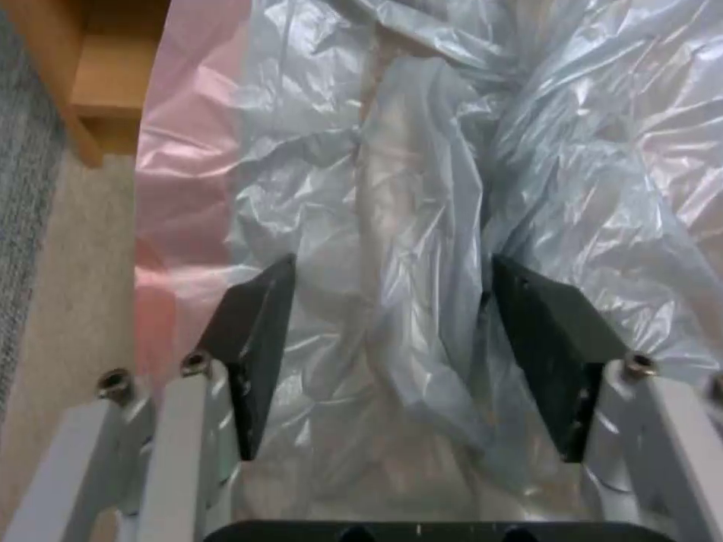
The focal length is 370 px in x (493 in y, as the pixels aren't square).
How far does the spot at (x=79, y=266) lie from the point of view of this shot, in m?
0.363 m
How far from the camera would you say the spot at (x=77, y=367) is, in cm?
33.4 cm
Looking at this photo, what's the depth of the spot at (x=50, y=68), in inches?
12.4 in
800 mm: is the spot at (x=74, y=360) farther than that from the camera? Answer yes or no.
no
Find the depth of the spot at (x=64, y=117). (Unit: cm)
34.8 cm
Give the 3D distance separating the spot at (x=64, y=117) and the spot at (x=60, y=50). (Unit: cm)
4.7 cm
